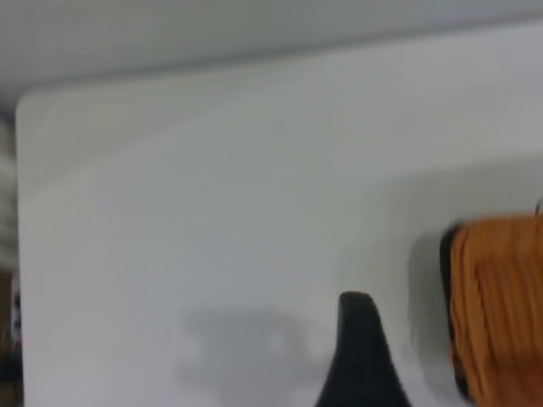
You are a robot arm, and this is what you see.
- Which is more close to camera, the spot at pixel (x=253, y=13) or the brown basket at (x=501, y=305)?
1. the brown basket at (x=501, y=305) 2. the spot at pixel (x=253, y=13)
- 1
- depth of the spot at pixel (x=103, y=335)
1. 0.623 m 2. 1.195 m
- 1
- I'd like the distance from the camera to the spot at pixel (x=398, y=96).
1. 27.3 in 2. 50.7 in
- 1
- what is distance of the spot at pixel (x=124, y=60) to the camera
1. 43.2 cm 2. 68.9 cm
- 2
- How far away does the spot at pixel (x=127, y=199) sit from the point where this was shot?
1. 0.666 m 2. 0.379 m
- 1
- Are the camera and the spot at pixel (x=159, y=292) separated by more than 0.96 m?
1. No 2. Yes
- 1
